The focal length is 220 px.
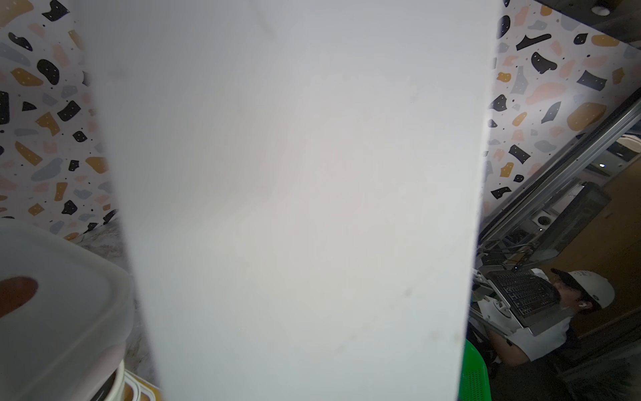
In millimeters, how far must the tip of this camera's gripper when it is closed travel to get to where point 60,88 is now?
698

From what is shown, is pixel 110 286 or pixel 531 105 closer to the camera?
pixel 110 286

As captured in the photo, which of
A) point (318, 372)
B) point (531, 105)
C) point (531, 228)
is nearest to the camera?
point (318, 372)

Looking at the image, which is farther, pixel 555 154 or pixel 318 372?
pixel 555 154

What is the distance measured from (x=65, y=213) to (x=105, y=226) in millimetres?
100

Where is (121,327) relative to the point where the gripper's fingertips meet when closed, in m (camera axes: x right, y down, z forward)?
(-0.147, 0.032, 0.073)

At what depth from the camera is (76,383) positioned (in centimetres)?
14.4

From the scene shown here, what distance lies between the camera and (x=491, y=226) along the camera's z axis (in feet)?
2.244

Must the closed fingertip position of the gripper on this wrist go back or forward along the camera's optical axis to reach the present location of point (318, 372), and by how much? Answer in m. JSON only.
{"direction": "back", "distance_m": 0.036}

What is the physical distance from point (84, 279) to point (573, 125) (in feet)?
3.089

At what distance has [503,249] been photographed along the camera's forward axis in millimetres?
693

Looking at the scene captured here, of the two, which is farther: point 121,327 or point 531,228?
point 531,228

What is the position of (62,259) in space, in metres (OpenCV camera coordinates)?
(-0.183, 0.034, 0.162)

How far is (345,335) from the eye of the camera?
58 mm

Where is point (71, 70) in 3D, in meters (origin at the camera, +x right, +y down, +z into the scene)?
(-0.503, -0.267, 0.461)

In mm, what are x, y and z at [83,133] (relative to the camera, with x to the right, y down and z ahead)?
(-554, -167, 533)

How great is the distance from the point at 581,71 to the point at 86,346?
0.938 meters

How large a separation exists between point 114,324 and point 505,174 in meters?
0.859

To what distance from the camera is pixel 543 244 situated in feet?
1.982

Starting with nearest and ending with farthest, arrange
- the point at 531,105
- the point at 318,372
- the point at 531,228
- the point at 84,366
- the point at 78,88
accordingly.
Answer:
the point at 318,372
the point at 84,366
the point at 78,88
the point at 531,105
the point at 531,228

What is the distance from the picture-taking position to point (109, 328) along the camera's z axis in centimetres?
15.6

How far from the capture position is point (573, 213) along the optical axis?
0.519m

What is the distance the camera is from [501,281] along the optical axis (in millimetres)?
661

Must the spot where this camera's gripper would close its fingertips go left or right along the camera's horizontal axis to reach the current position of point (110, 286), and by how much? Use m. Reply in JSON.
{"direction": "left", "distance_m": 0.150}

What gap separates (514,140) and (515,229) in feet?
0.778

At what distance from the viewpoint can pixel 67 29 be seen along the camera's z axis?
1.409 feet
